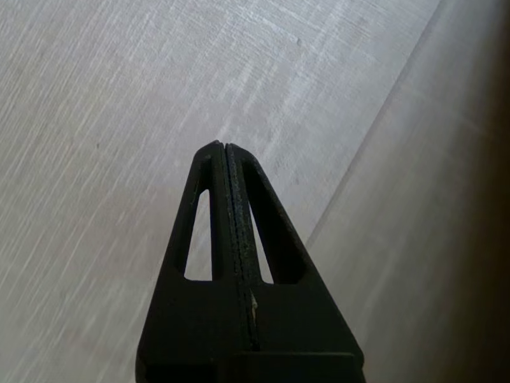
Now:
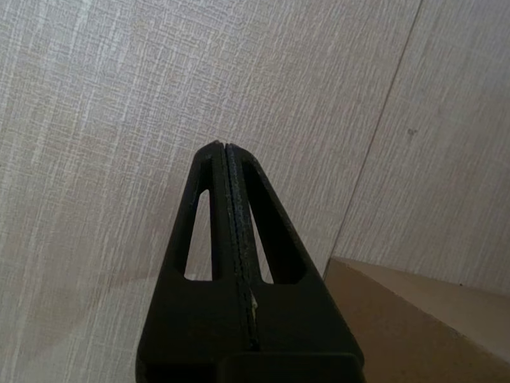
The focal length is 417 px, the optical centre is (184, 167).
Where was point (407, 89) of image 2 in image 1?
out of view
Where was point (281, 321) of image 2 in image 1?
on the gripper
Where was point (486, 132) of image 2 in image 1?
out of view
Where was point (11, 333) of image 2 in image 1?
out of view
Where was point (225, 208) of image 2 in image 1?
on the gripper
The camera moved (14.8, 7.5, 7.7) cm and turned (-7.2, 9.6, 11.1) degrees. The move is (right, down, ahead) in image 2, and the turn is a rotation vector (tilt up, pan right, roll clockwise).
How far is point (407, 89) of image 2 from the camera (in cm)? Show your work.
In image 1: out of view, so can't triangulate
Estimated depth ≈ 16.9 cm
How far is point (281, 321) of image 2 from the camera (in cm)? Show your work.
In image 1: it moves with the camera, so can't triangulate
Estimated depth ≈ 7.2 cm
